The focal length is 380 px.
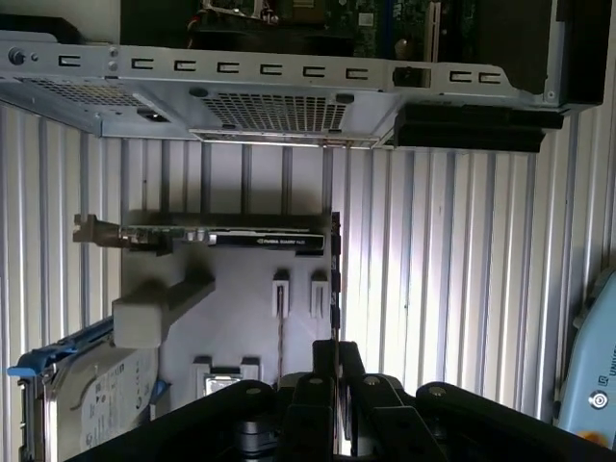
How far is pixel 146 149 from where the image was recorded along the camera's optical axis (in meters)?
0.363

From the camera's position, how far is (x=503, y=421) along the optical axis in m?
0.094

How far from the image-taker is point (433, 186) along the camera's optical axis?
1.194 feet

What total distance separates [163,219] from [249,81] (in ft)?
0.703

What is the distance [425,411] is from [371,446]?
0.072 feet

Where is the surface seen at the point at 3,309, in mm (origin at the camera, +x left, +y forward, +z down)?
(302, 373, 74)

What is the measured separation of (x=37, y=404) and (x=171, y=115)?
0.655 ft

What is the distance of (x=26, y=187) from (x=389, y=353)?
0.390m

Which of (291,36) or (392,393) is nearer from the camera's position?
(392,393)

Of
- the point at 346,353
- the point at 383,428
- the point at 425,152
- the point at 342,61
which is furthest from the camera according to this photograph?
the point at 425,152

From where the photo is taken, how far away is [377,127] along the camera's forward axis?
0.269 m

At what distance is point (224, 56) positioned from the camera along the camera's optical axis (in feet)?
0.635

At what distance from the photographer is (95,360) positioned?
26.4 cm

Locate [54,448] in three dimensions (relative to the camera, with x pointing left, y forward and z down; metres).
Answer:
(0.153, 0.227, 0.128)

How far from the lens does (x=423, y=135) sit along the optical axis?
0.741 ft

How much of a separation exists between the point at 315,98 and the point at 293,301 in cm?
20.7

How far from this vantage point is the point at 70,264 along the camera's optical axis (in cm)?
36.9

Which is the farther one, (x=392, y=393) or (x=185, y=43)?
(x=185, y=43)

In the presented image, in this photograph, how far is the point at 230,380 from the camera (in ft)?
1.183

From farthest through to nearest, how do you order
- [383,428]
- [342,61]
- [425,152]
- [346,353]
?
[425,152], [342,61], [346,353], [383,428]

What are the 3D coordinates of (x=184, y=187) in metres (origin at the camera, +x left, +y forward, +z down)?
(0.120, 0.365, -0.046)

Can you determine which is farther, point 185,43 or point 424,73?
point 185,43

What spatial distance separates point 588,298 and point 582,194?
102mm
